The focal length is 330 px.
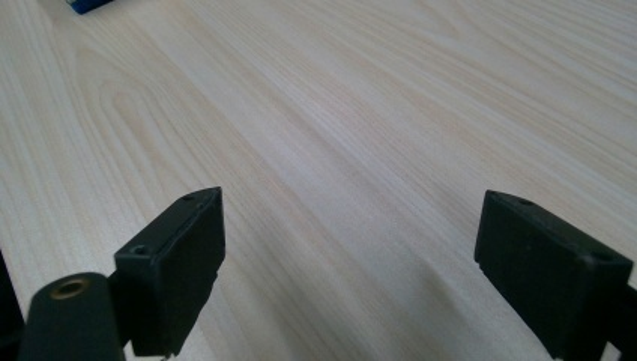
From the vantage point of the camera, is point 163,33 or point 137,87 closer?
point 137,87

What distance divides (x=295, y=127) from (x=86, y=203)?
10.0 cm

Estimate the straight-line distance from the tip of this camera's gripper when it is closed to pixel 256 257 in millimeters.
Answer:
44

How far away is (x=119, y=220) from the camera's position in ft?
0.46

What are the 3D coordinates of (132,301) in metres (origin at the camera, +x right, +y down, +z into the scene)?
(-0.036, 0.024, 0.063)

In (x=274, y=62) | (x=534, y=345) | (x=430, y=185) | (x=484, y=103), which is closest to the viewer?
(x=534, y=345)

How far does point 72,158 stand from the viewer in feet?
0.51

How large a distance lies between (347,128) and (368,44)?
0.202ft

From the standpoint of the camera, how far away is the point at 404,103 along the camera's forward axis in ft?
0.54

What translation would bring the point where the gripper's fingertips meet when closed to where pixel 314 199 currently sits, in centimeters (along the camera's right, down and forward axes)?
(-1.0, 0.2, 2.8)

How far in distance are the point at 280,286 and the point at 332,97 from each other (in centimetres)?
9.7

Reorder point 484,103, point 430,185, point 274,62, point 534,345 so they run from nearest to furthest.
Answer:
point 534,345 → point 430,185 → point 484,103 → point 274,62

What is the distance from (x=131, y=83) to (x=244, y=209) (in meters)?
0.11

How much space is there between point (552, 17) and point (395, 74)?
0.345ft

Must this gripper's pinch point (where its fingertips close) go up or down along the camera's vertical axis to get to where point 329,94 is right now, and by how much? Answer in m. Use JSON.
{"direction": "up", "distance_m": 0.051}

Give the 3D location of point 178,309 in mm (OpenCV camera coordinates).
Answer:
(-29, 27, 68)

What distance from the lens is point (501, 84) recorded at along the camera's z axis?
167 mm

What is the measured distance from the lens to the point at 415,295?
11.9cm

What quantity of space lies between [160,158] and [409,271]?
0.12 m

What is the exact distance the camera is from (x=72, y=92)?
179 millimetres

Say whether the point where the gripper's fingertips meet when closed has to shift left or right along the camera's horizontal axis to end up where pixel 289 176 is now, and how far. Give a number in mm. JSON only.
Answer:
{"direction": "left", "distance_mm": 22}

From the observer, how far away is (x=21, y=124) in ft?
0.56

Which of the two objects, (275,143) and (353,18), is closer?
(275,143)

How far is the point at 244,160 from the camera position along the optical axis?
0.15 m

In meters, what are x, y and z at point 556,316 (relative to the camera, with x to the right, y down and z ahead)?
(0.049, 0.028, 0.066)

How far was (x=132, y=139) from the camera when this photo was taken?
0.16 meters

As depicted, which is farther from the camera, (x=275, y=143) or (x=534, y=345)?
(x=275, y=143)
